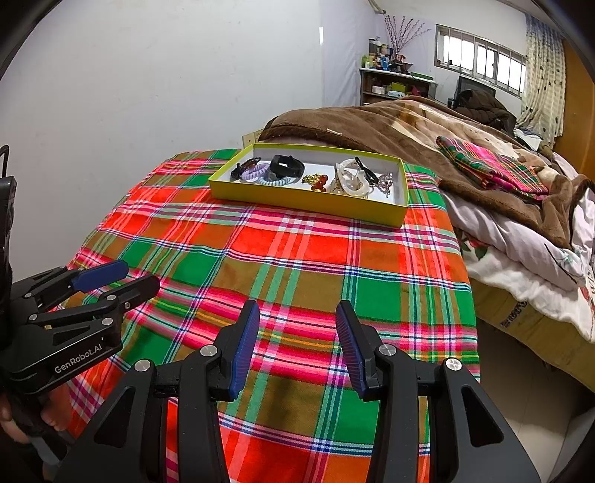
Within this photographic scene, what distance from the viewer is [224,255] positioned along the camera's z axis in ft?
0.807

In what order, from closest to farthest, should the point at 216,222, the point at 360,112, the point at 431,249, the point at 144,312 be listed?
the point at 144,312, the point at 431,249, the point at 216,222, the point at 360,112

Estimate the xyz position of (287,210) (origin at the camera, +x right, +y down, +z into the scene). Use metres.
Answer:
(-0.011, -0.052, 0.298)

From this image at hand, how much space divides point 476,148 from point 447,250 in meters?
0.660

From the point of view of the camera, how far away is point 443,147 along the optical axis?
1.820ft

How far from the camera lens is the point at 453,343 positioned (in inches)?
6.14

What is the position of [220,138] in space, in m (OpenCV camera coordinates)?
(-0.394, -0.578, 1.047)

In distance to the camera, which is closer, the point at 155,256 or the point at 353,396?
the point at 353,396

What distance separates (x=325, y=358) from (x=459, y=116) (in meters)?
1.811

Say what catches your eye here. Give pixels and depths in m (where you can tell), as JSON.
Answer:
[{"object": "brown blanket", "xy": [372, 126], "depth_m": 0.558}, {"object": "black clip", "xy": [366, 172], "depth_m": 0.289}, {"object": "pale blue coil tie", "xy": [277, 182]}, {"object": "yellow tray", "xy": [297, 201], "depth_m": 0.288}, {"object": "lilac coil tie", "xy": [256, 172]}]

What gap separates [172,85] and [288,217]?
944mm

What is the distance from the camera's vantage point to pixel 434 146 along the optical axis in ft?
1.968

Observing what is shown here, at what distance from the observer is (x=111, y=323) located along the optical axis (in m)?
0.086

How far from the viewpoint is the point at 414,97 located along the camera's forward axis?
122.2 centimetres

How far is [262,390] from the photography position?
14.8 centimetres

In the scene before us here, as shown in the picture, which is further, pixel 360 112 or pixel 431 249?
pixel 360 112

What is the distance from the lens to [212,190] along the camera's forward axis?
320mm

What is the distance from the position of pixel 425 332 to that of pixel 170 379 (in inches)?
7.60
